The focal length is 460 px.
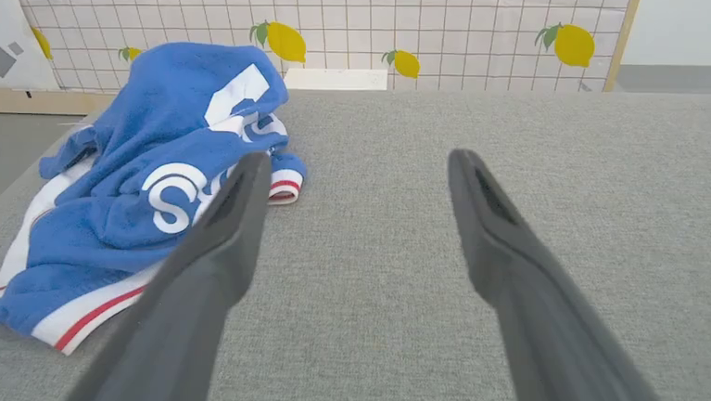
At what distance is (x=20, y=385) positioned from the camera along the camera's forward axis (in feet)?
0.757

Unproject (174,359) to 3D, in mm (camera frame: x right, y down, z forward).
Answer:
(-26, 22, 67)

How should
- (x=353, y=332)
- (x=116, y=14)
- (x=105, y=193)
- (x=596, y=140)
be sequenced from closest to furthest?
(x=353, y=332) < (x=105, y=193) < (x=596, y=140) < (x=116, y=14)

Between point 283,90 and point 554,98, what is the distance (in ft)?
0.874

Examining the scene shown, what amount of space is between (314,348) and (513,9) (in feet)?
2.659

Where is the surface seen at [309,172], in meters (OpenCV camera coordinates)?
(-0.034, -0.022, 0.337)

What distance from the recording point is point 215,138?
0.255m

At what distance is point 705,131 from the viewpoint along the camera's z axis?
370 mm

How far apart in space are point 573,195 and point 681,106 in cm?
20.4

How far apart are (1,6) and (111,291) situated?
102.4cm

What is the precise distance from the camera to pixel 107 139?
11.52 inches

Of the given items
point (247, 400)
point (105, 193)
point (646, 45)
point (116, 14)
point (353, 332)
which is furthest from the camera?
point (646, 45)

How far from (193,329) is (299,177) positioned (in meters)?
0.239

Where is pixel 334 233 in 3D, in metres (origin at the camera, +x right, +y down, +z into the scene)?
(-0.013, 0.020, 0.290)

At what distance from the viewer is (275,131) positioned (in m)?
0.318

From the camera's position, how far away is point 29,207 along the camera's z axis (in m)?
0.313

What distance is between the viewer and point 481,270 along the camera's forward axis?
88 millimetres

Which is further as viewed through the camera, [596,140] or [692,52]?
[692,52]

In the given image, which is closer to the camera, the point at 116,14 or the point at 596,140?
the point at 596,140

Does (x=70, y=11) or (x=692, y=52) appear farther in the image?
(x=692, y=52)

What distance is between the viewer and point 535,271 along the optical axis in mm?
76

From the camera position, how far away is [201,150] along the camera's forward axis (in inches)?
9.91

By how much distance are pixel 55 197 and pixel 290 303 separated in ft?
0.614
